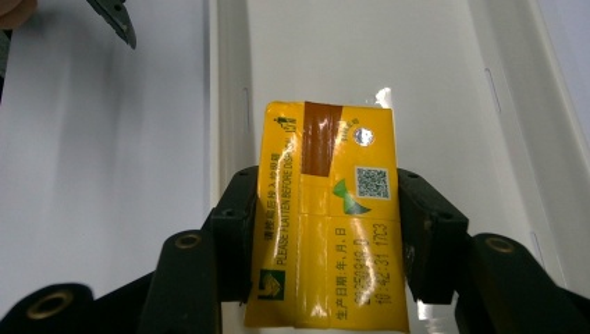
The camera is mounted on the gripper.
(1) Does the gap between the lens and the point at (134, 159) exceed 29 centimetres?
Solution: no
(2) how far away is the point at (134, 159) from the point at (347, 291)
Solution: 18.7 centimetres
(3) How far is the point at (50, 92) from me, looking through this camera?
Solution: 22.5 centimetres
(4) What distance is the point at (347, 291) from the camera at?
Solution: 7.5 centimetres
